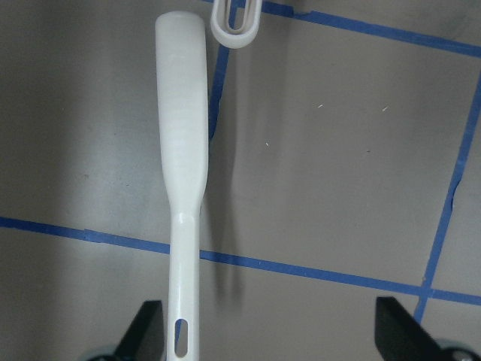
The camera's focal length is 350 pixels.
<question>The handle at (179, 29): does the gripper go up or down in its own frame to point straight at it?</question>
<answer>To aim directly at the handle at (179, 29), the end effector must shift, in its own frame, up.</answer>
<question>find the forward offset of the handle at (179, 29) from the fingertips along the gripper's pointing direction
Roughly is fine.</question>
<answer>The fingertips would draw level with the handle at (179, 29) after a forward move of 4 in.</answer>
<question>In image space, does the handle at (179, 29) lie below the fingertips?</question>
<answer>No.</answer>
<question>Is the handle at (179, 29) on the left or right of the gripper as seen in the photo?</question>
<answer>In this image, the handle at (179, 29) sits on the gripper's left.</answer>
